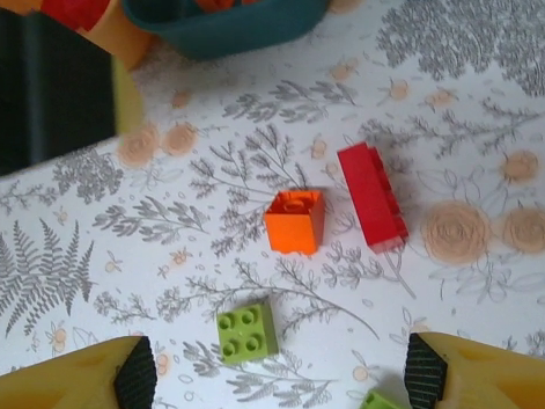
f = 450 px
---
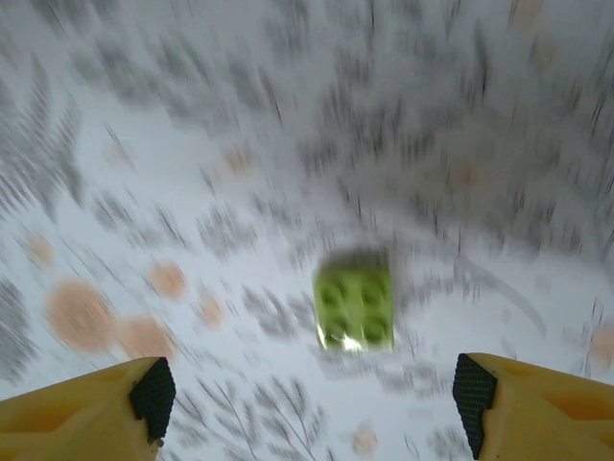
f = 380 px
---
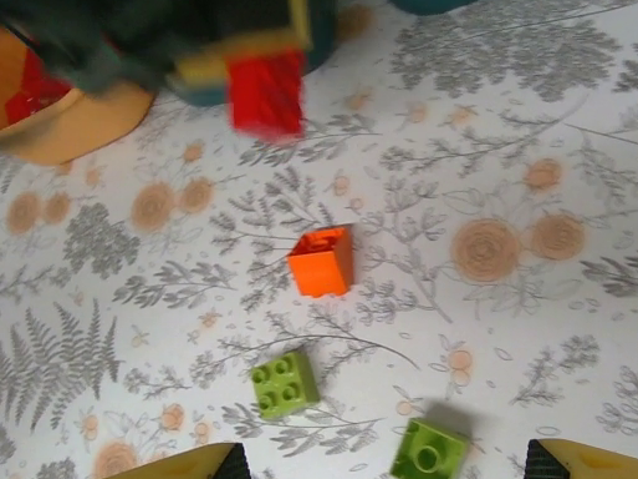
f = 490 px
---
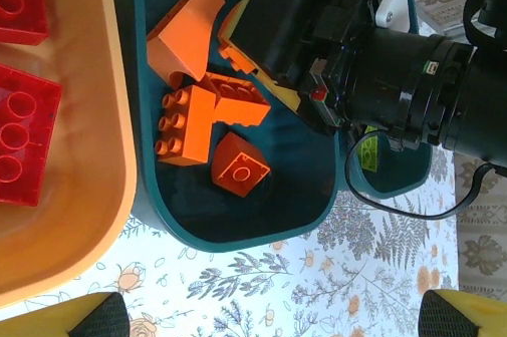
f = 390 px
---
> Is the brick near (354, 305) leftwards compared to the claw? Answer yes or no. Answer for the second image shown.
no
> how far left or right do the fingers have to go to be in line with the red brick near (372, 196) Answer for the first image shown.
5.7 centimeters right
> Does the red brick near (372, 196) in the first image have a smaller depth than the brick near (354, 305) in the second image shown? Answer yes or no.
no
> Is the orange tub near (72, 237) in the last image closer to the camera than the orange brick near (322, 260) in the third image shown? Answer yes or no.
yes
